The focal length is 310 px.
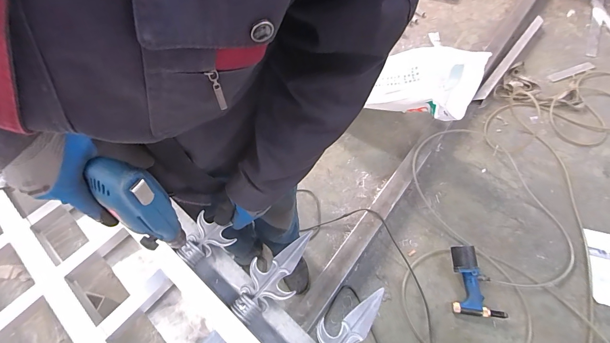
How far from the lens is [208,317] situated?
44.5 cm

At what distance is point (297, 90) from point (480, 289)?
1.093 metres

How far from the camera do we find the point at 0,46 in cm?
14.0

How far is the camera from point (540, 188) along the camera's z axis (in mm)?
1300

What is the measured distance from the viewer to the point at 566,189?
127.8 cm

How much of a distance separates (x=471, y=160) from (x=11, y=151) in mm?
1503

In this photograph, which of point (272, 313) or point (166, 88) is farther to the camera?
point (272, 313)

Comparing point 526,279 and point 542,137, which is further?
point 542,137

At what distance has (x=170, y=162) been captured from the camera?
386mm

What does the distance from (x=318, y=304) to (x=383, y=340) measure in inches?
9.99

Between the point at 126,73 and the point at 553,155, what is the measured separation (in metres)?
1.664

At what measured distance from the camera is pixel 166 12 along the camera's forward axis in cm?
16.3

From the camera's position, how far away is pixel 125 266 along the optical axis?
0.526m

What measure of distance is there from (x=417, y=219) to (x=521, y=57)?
1.097m

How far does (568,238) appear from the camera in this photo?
1170 mm

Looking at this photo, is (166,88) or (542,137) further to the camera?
(542,137)

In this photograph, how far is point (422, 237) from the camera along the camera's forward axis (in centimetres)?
122.9

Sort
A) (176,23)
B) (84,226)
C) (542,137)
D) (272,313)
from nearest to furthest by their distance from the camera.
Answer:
(176,23) < (272,313) < (84,226) < (542,137)

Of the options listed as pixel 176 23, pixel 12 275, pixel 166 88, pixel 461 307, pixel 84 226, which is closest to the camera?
pixel 176 23

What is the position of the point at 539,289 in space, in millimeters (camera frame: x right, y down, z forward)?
(829, 415, 1090)

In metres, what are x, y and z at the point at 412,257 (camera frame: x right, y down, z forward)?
(0.408, 0.328, 1.175)

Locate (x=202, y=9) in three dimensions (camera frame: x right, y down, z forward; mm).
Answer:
(-56, -89, 169)

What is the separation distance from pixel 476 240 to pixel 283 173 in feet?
3.502
